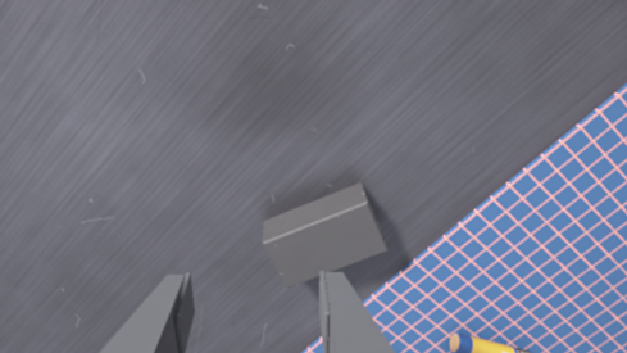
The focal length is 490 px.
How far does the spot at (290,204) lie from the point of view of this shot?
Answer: 23.3 centimetres
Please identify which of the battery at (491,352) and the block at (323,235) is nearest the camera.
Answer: the block
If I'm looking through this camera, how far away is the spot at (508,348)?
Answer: 26.7 centimetres
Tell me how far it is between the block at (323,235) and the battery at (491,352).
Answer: 11.9 centimetres
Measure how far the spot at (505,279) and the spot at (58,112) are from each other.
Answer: 22.8 centimetres
